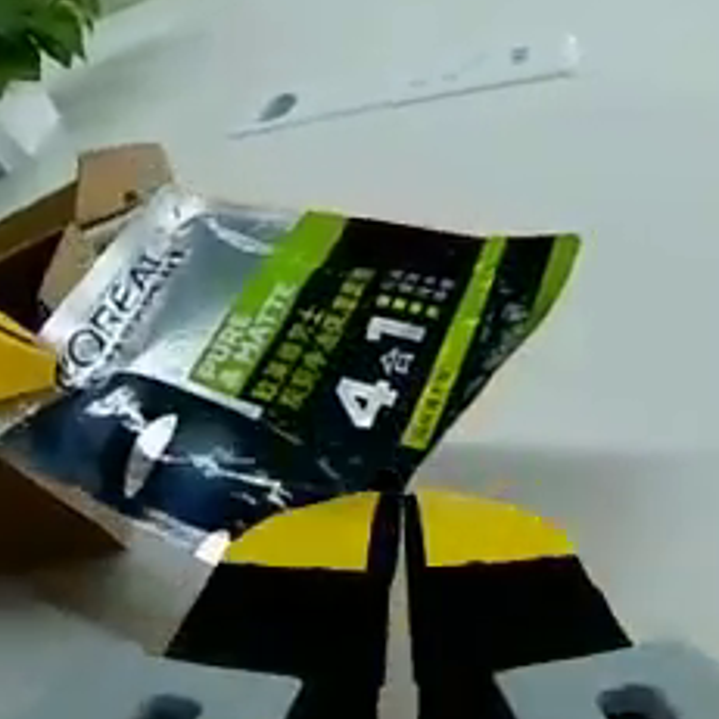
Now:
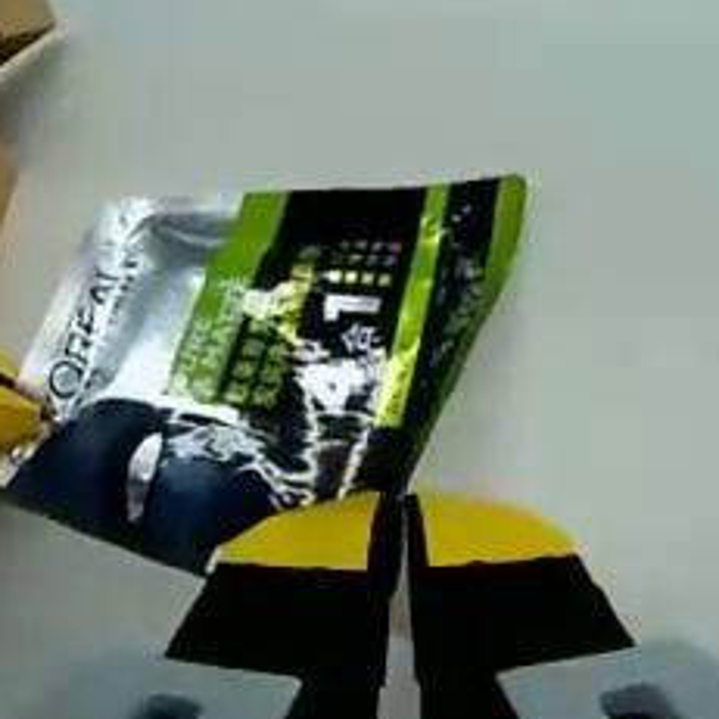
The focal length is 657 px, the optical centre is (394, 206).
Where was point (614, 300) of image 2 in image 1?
[699, 470]
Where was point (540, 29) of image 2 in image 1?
[637, 258]
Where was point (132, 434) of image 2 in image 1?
moved
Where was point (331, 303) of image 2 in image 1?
moved
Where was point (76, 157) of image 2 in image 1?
hidden
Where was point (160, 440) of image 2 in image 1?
moved
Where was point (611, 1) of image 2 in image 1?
[691, 235]
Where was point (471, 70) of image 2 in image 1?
[587, 290]
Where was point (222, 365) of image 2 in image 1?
moved
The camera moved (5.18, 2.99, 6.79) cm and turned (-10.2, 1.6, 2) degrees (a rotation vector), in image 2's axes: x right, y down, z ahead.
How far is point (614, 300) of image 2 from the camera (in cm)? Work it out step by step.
Match in image 1: (699, 470)
Lens distortion: too large to triangulate
Estimated depth ≈ 14.8 cm
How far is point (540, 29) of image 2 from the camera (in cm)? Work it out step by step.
Match in image 1: (637, 258)
Lens distortion: too large to triangulate
Estimated depth ≈ 21.8 cm
